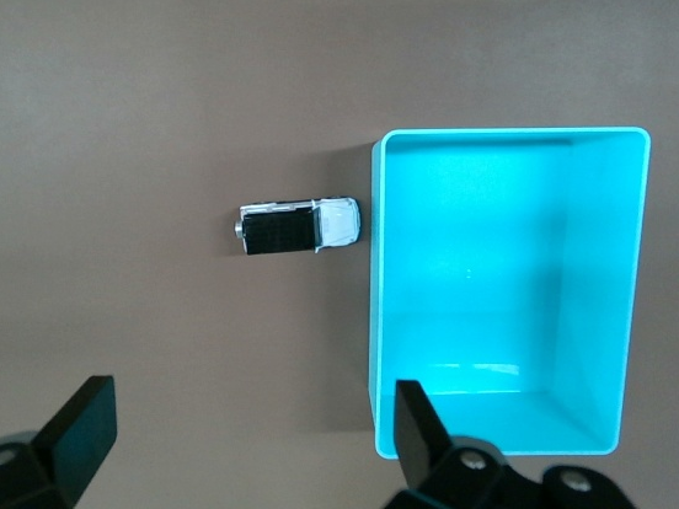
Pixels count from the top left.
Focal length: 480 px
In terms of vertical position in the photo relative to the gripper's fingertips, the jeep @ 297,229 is further up.
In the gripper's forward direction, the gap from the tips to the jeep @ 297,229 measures 333mm.
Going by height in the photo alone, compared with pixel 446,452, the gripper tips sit higher.
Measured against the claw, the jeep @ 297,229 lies right.
